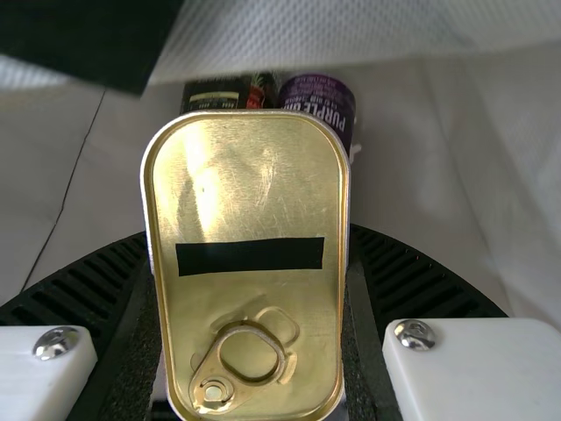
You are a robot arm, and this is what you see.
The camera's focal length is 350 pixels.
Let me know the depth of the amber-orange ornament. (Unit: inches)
not in frame
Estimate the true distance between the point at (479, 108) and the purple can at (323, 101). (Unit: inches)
about 4.9 inches
